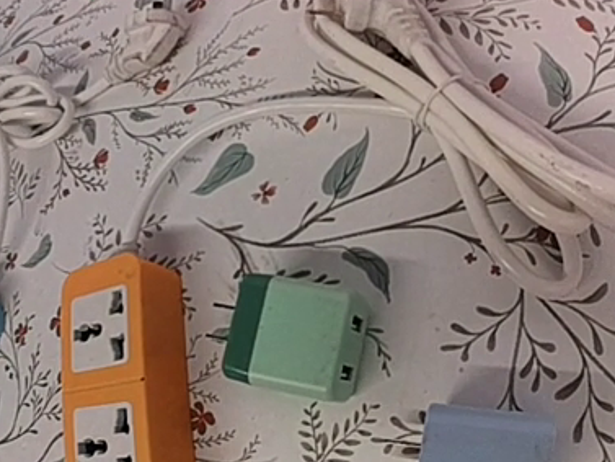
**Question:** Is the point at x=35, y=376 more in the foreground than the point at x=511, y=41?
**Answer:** no

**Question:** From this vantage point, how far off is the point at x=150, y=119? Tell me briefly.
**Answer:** I'd say 294 mm.

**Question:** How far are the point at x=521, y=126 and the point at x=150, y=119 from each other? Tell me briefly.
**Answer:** roughly 200 mm

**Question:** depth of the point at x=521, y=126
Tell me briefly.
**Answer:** Close to 170 mm.

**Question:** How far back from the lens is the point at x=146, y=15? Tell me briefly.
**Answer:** The point at x=146, y=15 sits about 285 mm away.

